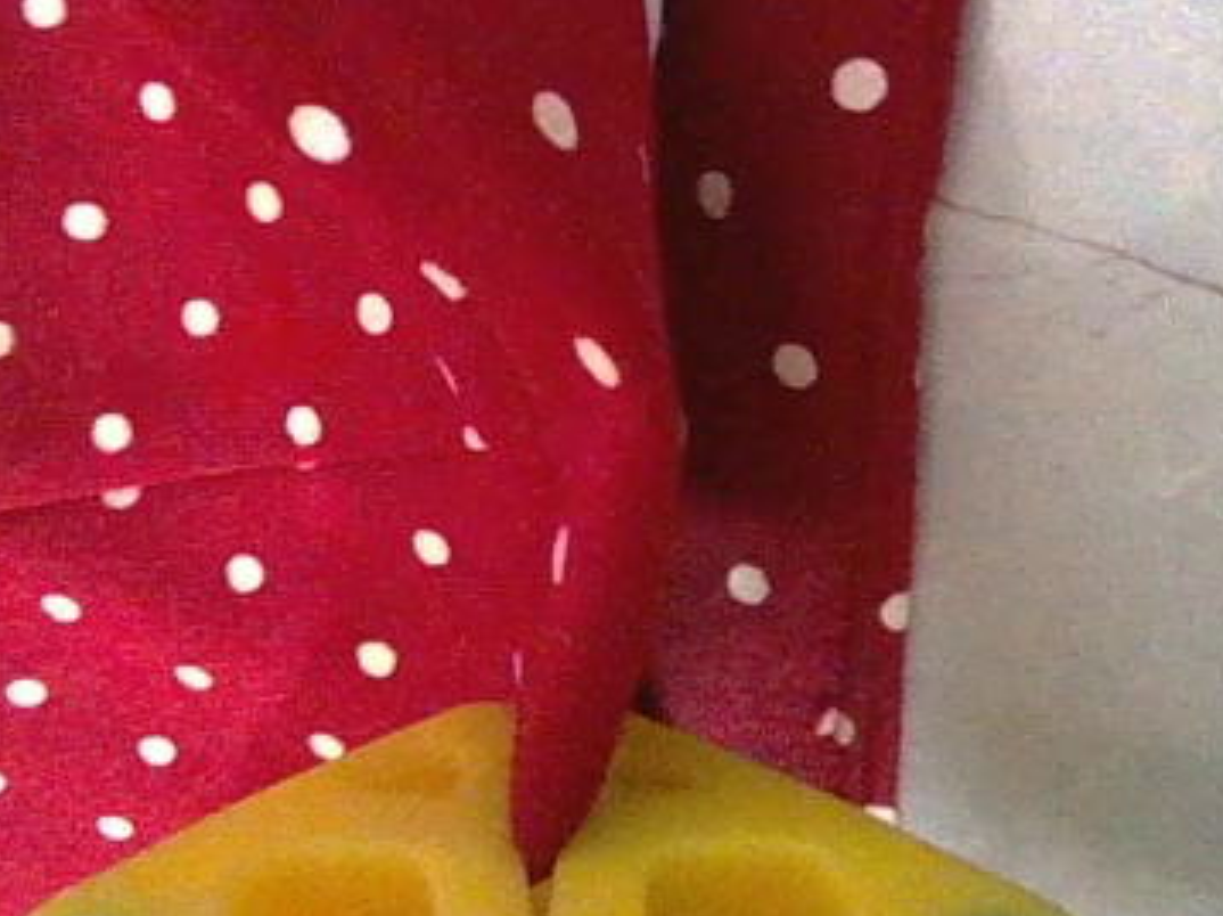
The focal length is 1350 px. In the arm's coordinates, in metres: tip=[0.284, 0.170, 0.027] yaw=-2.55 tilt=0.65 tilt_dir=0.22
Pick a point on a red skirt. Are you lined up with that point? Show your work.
Red skirt: pixel (56, 135)
Spot straight below the gripper: (652, 682)
Gap right in the picture ~ -0.045 m
Gap up in the picture ~ 0.042 m
Picture right, in the arm's axes = (cos(yaw), sin(yaw)) = (cos(-2.55), sin(-2.55)) = (-0.830, -0.558)
Picture up, in the arm's axes = (-sin(yaw), cos(yaw)) = (0.558, -0.830)
Move = gap right * picture right + gap up * picture up = -0.045 * (-0.830, -0.558) + 0.042 * (0.558, -0.830) = (0.061, -0.010) m
New position = tip + move = (0.284, 0.170) + (0.061, -0.010) = (0.345, 0.160) m
Length of the move = sqrt(0.061**2 + (-0.010)**2) = 0.062 m
Lined up (within 0.02 m)? 0.062 >= 0.02, so no
